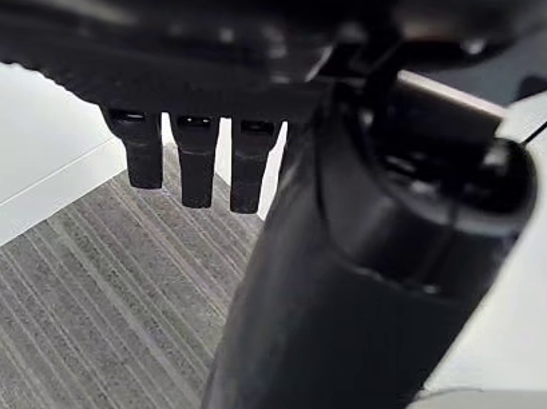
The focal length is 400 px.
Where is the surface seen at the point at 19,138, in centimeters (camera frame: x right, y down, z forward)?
(-34.2, -8.9, 52.1)

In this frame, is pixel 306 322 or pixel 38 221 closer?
pixel 306 322

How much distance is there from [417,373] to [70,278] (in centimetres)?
68.1

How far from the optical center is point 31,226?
2.186 feet

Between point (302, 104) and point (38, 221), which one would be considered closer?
point (302, 104)

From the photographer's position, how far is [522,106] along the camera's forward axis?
26.2cm

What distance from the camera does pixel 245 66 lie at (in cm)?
5.8

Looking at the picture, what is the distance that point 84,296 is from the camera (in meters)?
0.626

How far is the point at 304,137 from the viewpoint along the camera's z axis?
0.060m

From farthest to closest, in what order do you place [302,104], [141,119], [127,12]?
[141,119], [302,104], [127,12]

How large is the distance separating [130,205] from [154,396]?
321mm

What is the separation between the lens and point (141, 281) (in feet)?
2.123

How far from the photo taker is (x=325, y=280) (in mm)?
53

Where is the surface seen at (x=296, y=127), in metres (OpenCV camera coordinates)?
(0.004, -0.015, 0.078)

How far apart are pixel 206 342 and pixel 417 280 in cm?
61.1

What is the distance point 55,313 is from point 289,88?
2.204 feet

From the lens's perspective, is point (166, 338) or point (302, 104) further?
point (166, 338)

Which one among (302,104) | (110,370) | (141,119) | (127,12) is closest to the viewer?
(127,12)

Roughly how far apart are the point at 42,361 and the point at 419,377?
2.181 ft

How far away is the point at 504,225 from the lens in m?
0.052

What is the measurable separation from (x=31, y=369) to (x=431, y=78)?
0.690m

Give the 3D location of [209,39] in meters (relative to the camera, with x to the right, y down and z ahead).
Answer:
(-0.009, -0.022, 0.053)

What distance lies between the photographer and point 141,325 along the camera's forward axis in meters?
0.615
